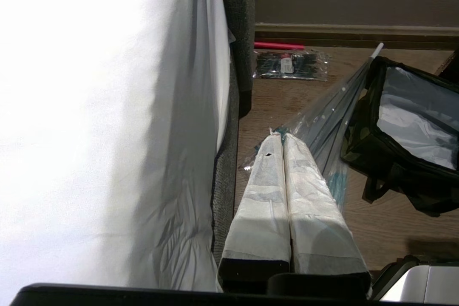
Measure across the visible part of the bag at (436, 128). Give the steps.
Actual size ≈ 29.0 cm
Edges: (410, 199), (453, 84)
Size in pixels = sqrt((453 - 410)^2 + (199 - 84)^2) = 123 px
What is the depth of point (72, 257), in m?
0.149
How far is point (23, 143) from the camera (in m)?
0.161
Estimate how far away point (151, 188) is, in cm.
18.4
